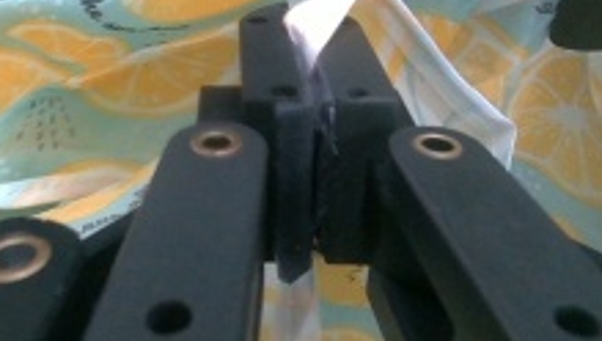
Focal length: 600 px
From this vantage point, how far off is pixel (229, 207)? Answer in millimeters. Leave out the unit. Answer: 64
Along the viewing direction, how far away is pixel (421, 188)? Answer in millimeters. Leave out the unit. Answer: 70
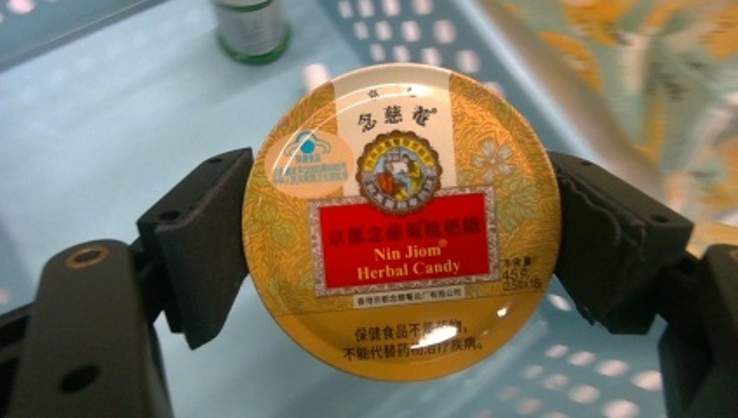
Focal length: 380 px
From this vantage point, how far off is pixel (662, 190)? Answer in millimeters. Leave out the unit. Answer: 202
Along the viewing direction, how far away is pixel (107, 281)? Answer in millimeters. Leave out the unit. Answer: 61
